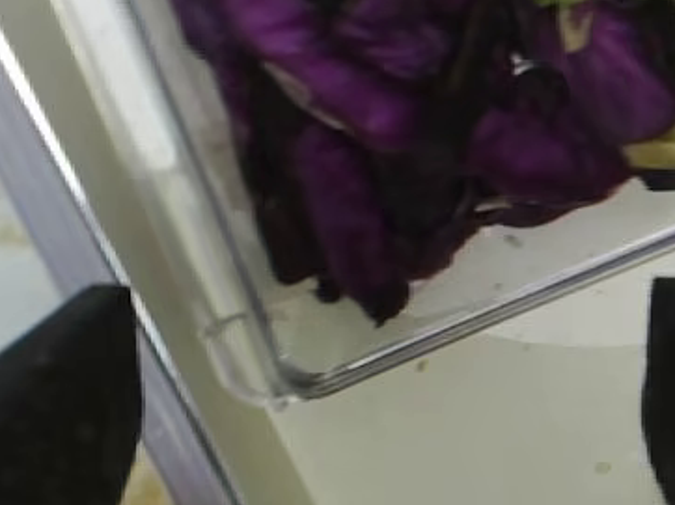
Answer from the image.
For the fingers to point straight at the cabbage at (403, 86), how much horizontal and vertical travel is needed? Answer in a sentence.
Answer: To point right at the cabbage at (403, 86), I need to shift 0.1 inches to the right and 0.4 inches up.
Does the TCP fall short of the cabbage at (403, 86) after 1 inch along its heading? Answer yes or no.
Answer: yes
